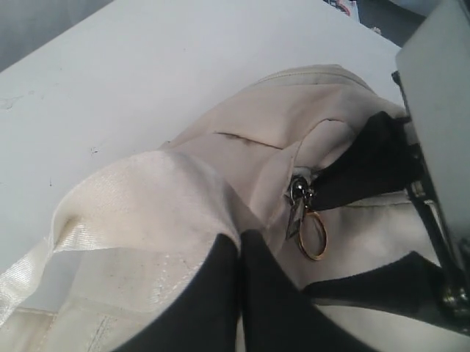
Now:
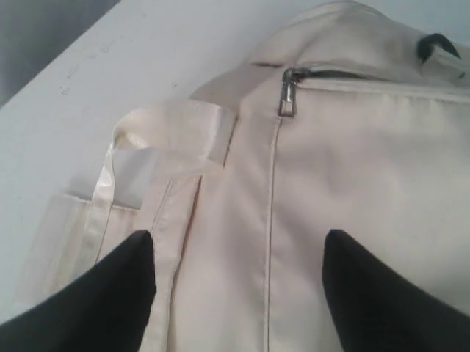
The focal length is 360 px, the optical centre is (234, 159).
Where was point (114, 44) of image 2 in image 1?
[17, 106]
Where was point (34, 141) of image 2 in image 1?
out of view
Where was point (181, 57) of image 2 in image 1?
[100, 124]
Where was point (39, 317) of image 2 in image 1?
on the gripper
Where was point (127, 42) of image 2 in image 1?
[34, 104]
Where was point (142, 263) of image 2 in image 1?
on the gripper
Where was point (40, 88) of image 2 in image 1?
out of view
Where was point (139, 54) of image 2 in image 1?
[48, 119]
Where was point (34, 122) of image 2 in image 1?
out of view
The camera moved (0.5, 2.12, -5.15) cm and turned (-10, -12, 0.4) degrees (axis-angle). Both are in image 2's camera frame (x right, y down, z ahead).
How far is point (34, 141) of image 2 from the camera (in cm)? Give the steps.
Same point in image 1: out of view, so can't triangulate
Depth by eye ≈ 41.8 cm
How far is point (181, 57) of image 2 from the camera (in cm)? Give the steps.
Same point in image 1: (100, 124)
Lens distortion: small
With the camera's turn undone = (100, 124) rotated by (10, 12, -0.4) degrees = (178, 63)
Shift in y = 63 - 57 = 6 px, too small to triangulate
Depth by eye ≈ 46.9 cm
